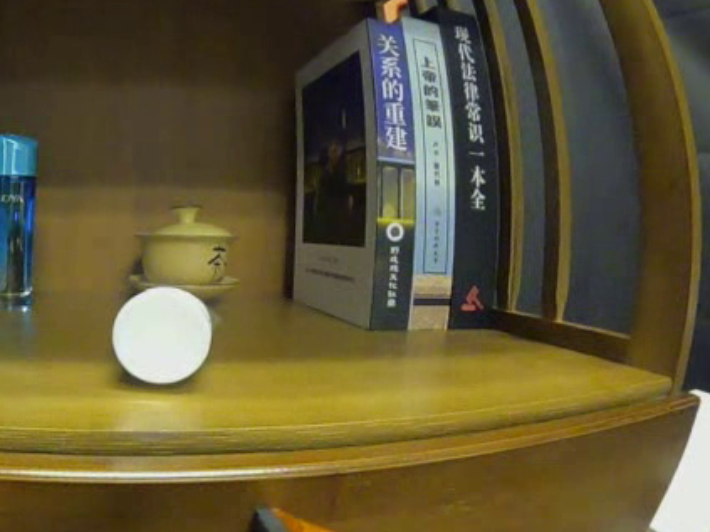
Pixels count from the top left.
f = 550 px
Q: Which is closest to the camera between the bench seen at 375,383 and the drawer seen at 106,524?
A: The drawer.
Q: Is the camera more than 30 centimetres away from the small lidded teacup seen at 185,250? Reply YES or NO.
A: YES.
Q: Where along the depth axis is point 257,490, counting from the camera? Round it. Say it as you would aloud.
A: Fourteen centimetres.
Q: What's the camera's distance to point 195,259? Round it. Say it as you would aloud.
A: Forty-two centimetres.
Q: Could you estimate how far point 175,244 is from the camera? Round it. Say it as you would aloud.
A: Forty-one centimetres.
Q: Find the distance between point 386,19 and the camera. Round it. Say it as you would aloud.
A: Fifty-seven centimetres.
Q: How much further from the camera does point 247,59 appear to be than point 5,81? Round it. Say it as you would aloud.
A: Eleven centimetres.
